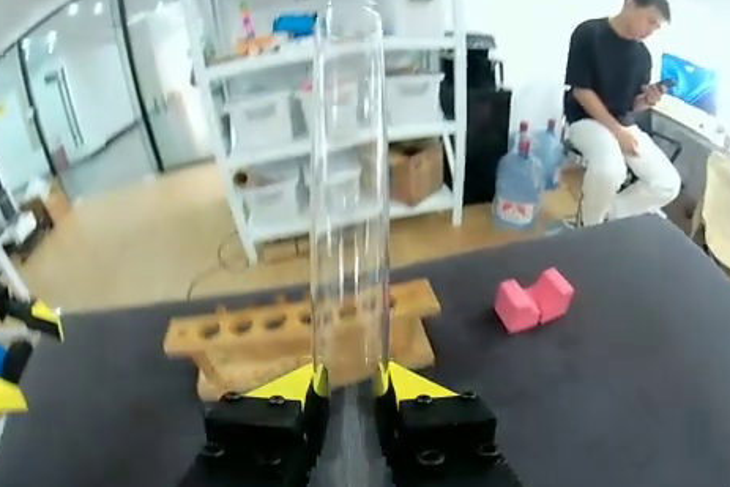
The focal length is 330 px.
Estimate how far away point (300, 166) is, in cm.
170.1
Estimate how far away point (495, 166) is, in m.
1.81
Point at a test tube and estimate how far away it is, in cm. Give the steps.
Pixel: (347, 185)
Opposite edges: (312, 295), (386, 295)
Size in the image = 386 - 312 = 74 px
Physical size ≈ 2.2 cm
Depth = focal length · physical size / size in the image = 330 · 2.2 / 74 = 9.8 cm
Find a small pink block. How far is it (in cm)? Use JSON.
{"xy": [516, 308], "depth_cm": 31.1}
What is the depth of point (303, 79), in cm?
125.8
